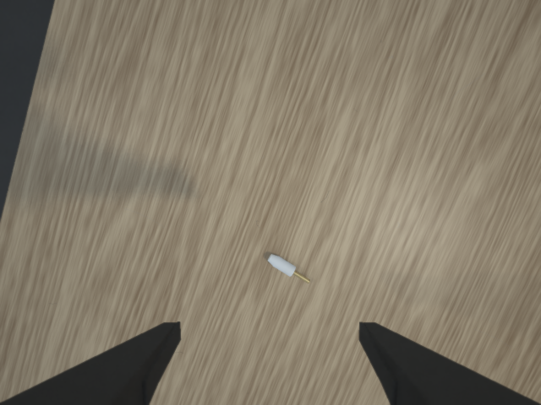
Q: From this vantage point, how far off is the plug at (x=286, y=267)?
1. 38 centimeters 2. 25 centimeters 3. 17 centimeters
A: 2
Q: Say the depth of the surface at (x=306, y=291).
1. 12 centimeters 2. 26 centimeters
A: 2
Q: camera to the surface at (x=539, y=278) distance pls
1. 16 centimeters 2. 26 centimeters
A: 2
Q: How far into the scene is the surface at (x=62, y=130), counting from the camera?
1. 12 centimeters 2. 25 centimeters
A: 2
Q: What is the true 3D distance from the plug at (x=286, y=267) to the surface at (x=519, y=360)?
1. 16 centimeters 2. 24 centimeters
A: 2
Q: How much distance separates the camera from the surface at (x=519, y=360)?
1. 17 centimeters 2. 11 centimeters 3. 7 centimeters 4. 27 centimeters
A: 4
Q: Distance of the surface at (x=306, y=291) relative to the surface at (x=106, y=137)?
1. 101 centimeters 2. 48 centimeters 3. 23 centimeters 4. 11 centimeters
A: 3
